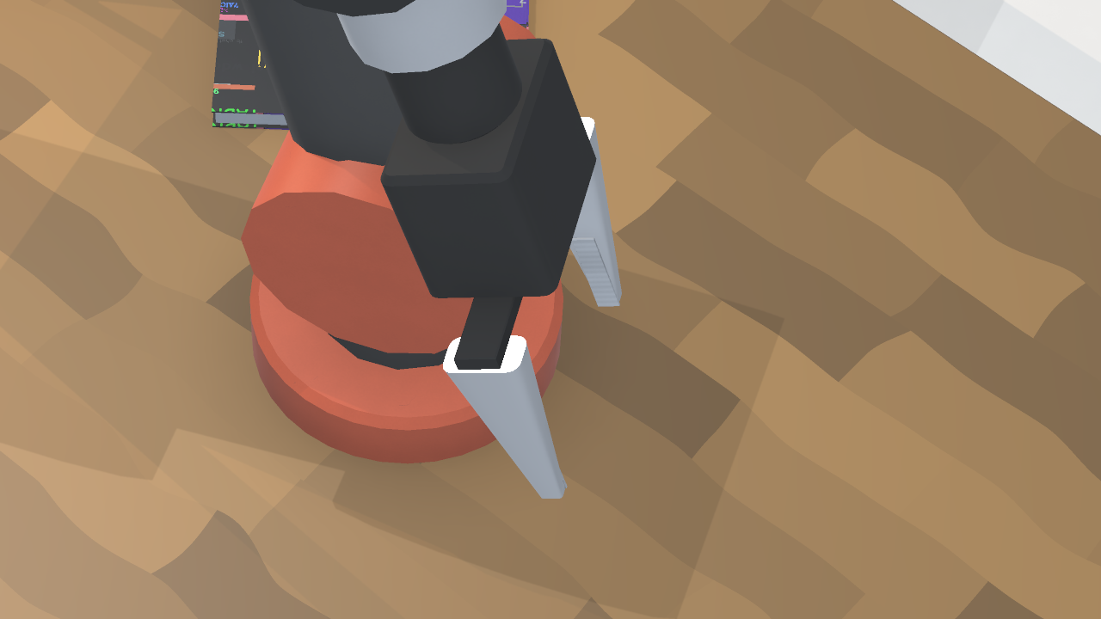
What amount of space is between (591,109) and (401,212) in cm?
52.5

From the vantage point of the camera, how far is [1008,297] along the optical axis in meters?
1.632

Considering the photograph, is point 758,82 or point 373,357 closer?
point 373,357

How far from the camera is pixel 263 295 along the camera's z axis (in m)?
1.575

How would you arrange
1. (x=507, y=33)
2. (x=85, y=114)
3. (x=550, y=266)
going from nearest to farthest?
(x=550, y=266) → (x=507, y=33) → (x=85, y=114)

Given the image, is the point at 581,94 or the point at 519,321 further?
the point at 581,94

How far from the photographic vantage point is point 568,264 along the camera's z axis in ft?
5.359

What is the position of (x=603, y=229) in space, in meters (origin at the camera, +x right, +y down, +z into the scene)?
(0.019, -0.028, 1.271)

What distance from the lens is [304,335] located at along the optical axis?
5.129 feet

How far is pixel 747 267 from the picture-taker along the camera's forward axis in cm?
163.6

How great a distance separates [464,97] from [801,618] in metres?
0.457

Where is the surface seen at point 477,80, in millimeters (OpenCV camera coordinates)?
(-23, -73, 1142)

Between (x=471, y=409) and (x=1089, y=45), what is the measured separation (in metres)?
1.086

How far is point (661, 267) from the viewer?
1634mm

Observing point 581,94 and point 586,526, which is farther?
point 581,94

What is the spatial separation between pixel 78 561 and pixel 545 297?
0.235 meters

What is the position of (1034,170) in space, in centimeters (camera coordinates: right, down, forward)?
(22.7, -6.5, 167.4)

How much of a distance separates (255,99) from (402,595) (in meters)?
0.269

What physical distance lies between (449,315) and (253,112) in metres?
0.230

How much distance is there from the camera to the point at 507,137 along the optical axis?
1156mm

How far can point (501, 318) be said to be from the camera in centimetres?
118.6

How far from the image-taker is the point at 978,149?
1680 millimetres

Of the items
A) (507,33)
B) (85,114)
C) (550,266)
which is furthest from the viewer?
(85,114)
